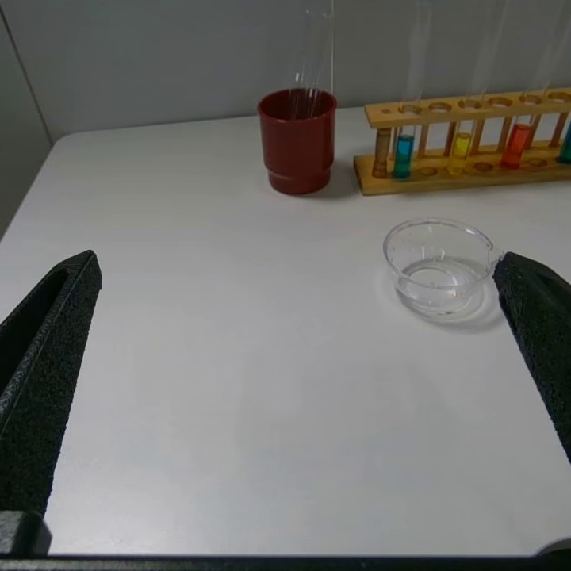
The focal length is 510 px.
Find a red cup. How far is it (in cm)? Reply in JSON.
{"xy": [295, 137], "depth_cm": 50.5}
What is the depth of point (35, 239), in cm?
53.5
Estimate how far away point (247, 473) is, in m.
0.327
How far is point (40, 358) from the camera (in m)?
0.089
